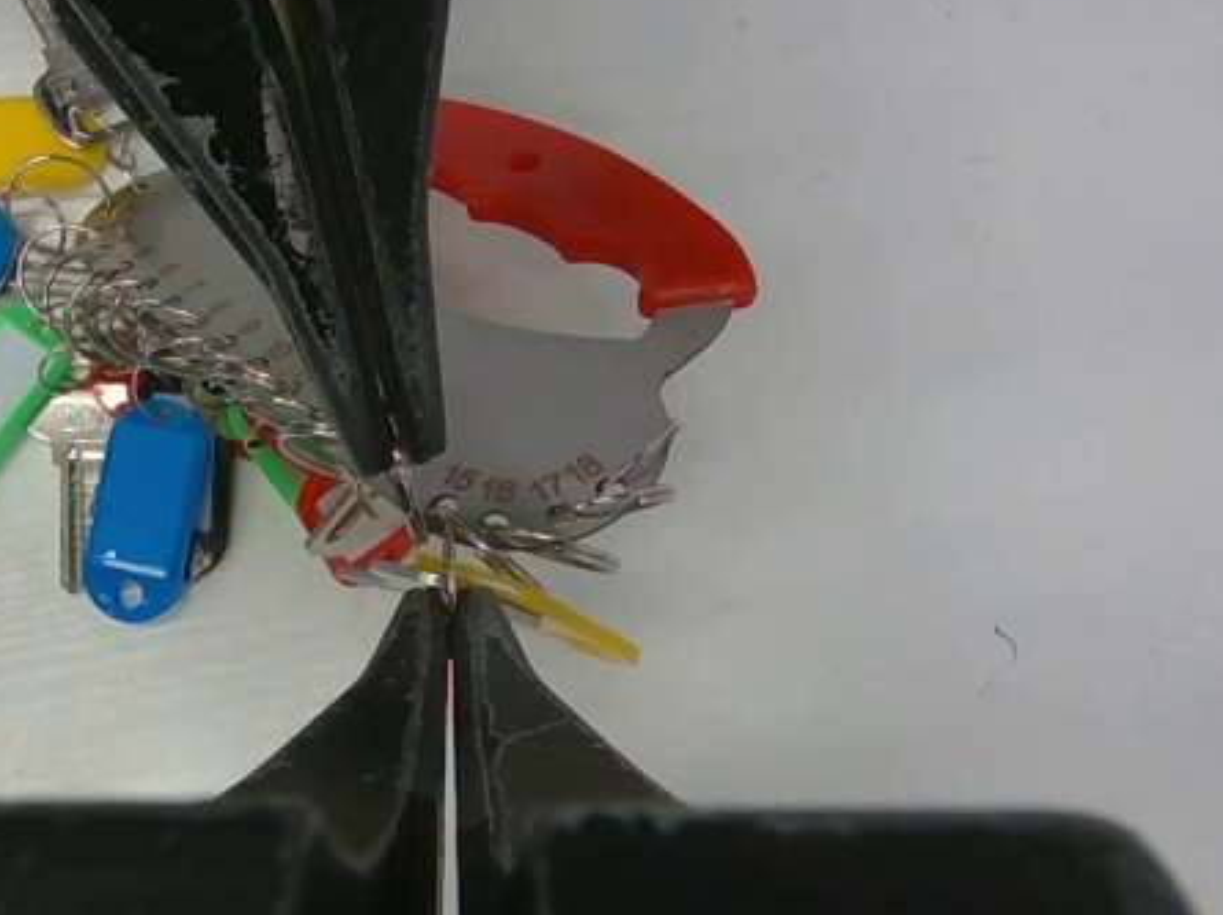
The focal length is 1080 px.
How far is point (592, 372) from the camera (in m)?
0.169
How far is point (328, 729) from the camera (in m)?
0.094
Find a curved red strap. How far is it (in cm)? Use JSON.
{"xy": [526, 174], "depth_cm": 17.9}
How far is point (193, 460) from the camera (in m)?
0.230
